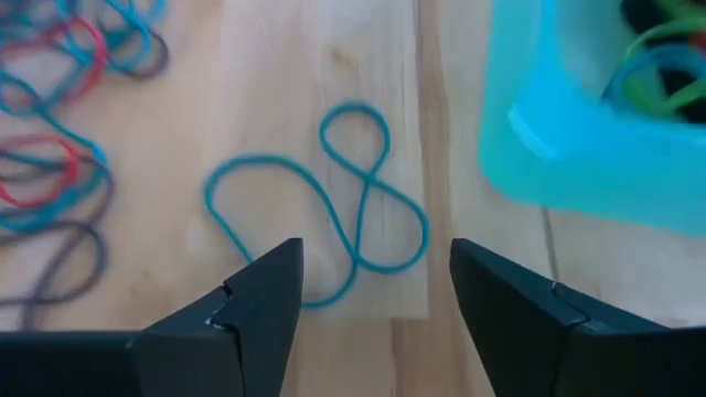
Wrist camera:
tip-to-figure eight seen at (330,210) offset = Left: 1.8 centimetres, up: 0.5 centimetres and forward: 2.5 centimetres
